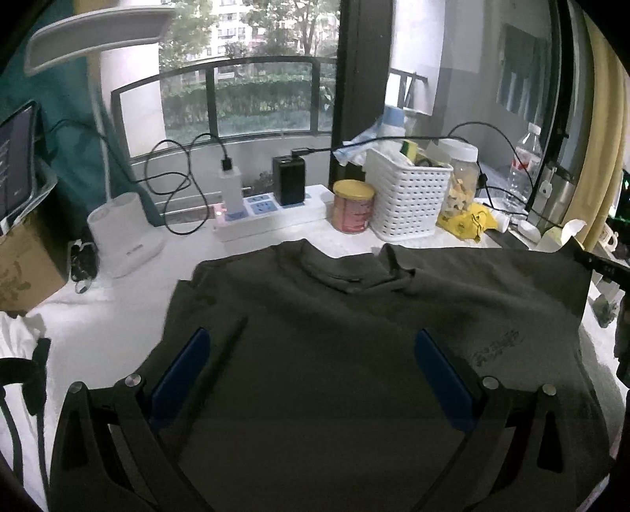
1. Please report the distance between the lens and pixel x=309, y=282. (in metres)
0.254 m
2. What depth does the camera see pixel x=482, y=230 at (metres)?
0.320 m
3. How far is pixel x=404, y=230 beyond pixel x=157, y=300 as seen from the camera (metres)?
0.088 m
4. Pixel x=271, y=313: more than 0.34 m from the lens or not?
no
